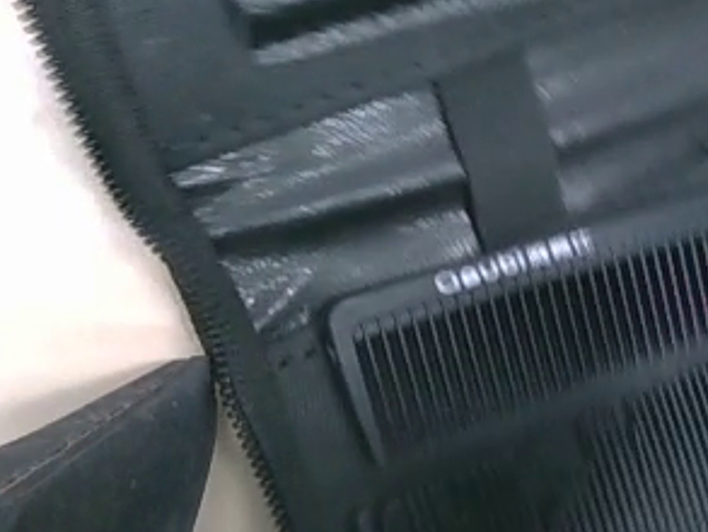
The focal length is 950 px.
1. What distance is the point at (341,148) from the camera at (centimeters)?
15.8 centimetres
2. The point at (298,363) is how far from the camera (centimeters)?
15.5 centimetres
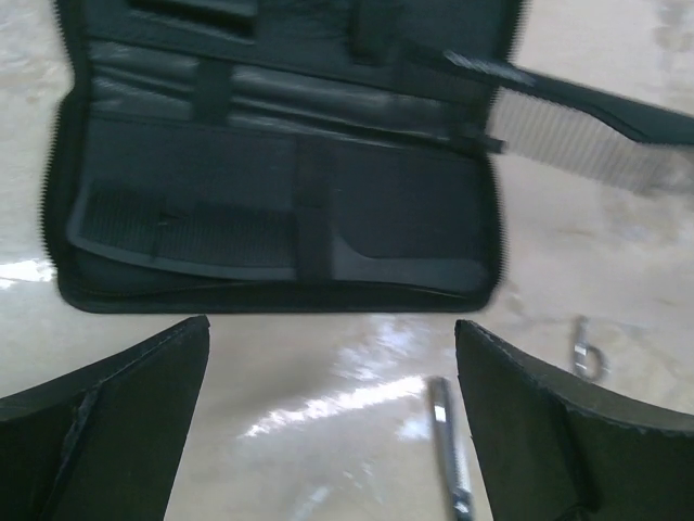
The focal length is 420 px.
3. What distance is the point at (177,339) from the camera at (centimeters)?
12.2 centimetres
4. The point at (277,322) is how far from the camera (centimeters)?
21.0 centimetres
